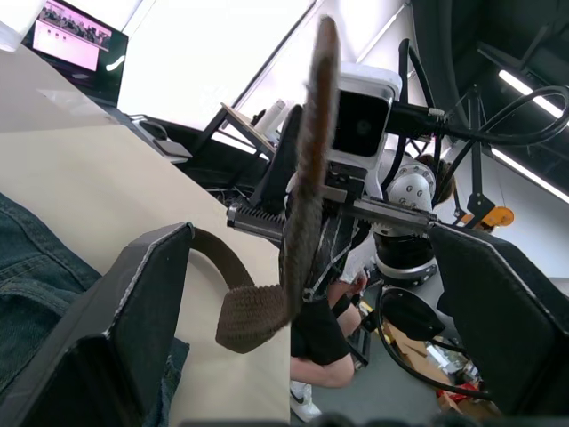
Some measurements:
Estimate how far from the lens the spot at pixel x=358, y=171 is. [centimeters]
20.5 cm.
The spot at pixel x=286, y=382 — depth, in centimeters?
It's about 36.4 cm away.
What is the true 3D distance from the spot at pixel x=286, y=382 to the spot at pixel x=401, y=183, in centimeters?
Straight line: 23.4 cm.
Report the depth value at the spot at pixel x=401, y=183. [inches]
I'd estimate 12.0 in.
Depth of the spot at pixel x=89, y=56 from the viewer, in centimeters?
Roughly 97.4 cm from the viewpoint.
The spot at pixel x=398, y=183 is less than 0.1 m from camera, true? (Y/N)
N
